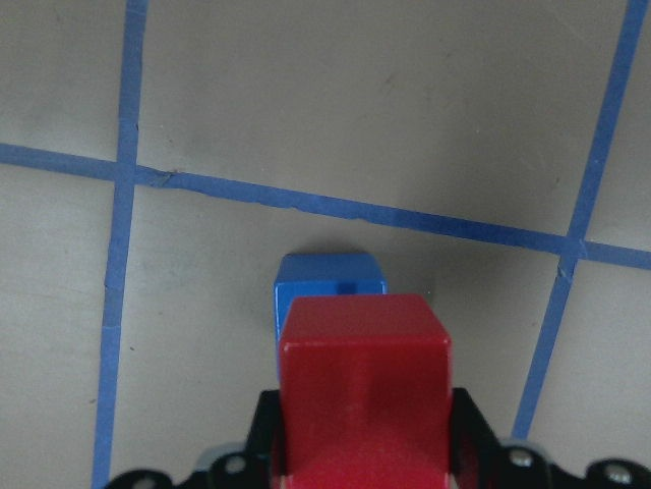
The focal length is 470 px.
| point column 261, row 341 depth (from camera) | 261 millimetres. |
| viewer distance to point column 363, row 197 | 246 millimetres. |
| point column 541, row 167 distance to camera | 244 millimetres. |
